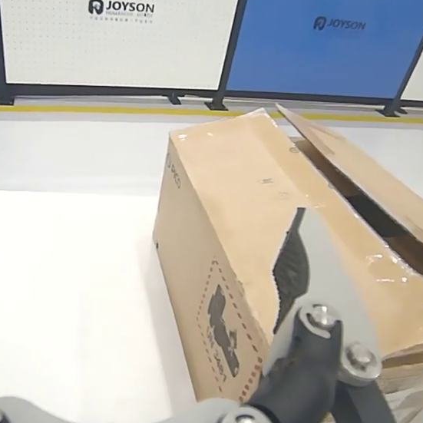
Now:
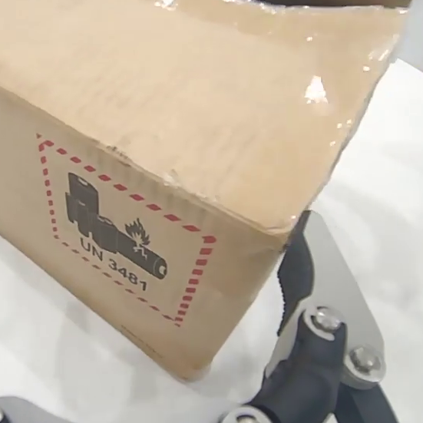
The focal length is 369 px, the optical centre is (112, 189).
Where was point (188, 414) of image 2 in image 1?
out of view
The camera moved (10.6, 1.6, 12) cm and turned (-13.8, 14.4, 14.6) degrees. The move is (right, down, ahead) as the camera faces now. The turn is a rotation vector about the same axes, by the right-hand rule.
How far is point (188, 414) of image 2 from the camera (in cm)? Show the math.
Match in image 1: out of view, so can't triangulate
Depth by eye ≈ 22.2 cm
